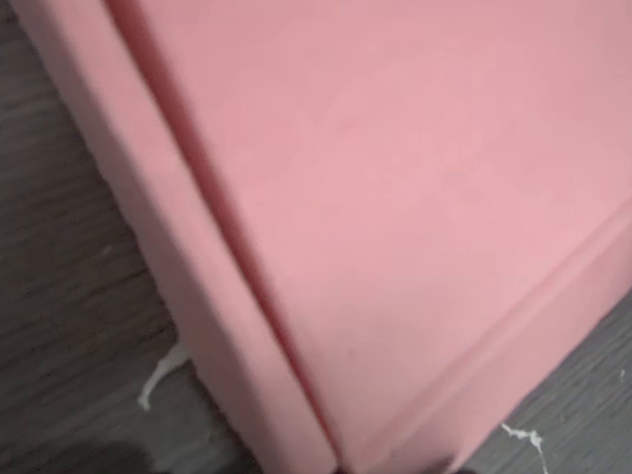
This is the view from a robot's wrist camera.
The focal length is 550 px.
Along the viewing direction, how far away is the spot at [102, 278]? 3.6 inches.
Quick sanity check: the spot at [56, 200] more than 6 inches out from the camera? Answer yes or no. No
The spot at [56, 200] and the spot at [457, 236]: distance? The distance is about 2.5 inches.
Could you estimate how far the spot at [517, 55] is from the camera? Somewhere near 3.1 inches.
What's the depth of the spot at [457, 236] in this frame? About 3.0 inches from the camera.
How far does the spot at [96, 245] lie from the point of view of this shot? It's roughly 3.6 inches from the lens.
